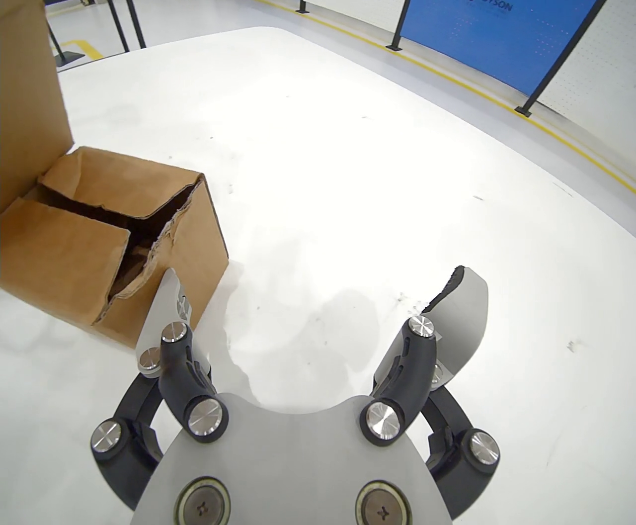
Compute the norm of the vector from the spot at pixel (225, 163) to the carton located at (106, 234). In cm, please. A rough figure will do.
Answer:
I'd say 18 cm.
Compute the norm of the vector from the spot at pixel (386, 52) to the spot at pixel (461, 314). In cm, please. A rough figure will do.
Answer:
I'd say 310 cm.
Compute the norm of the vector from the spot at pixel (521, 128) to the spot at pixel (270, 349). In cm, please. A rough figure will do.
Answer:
I'd say 257 cm.
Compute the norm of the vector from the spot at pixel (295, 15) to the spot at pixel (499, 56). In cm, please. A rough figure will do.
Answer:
I'd say 225 cm.
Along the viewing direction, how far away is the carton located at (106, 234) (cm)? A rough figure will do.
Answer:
10 cm, roughly.
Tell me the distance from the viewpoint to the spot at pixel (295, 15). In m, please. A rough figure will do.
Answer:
Depth: 2.60 m.
